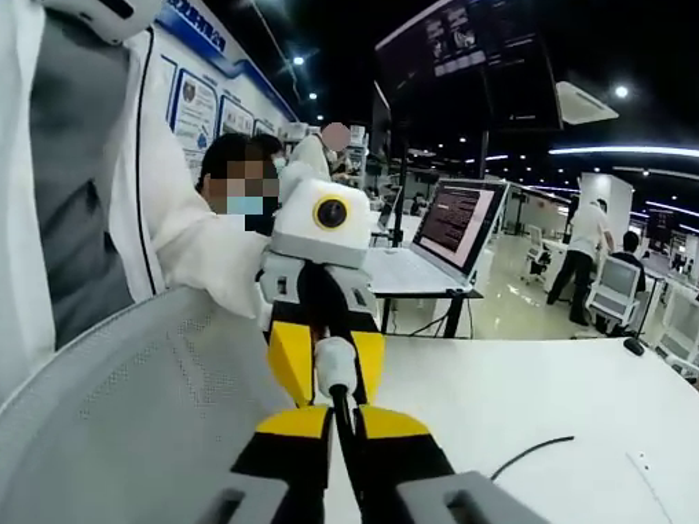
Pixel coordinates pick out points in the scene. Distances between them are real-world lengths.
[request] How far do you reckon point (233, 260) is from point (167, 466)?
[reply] 213 millimeters
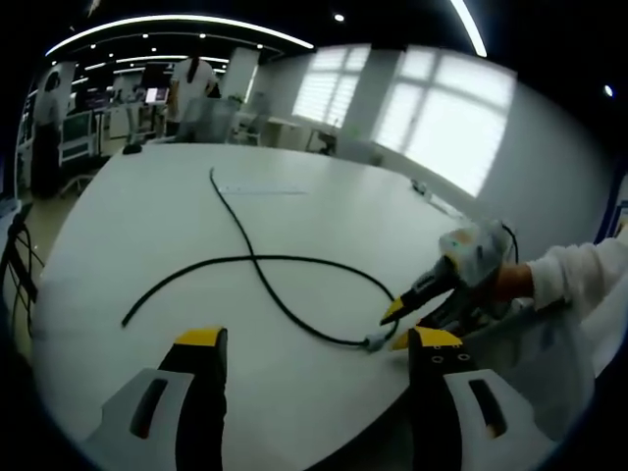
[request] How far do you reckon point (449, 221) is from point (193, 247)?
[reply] 1293 millimeters
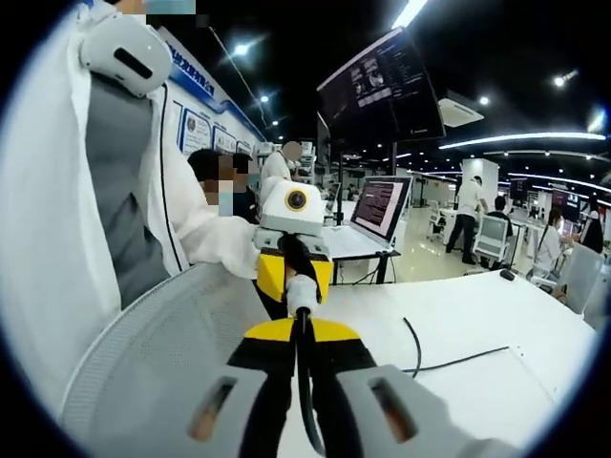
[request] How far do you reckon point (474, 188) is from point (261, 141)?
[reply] 4770 millimeters
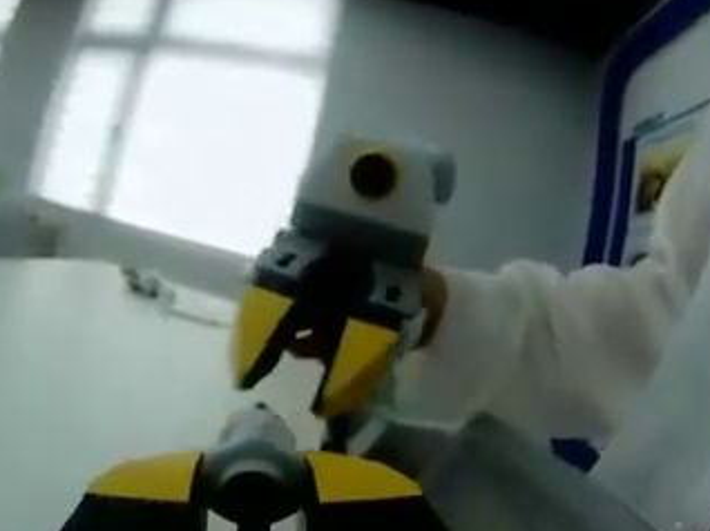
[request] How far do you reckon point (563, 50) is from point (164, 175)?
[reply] 2485 millimeters
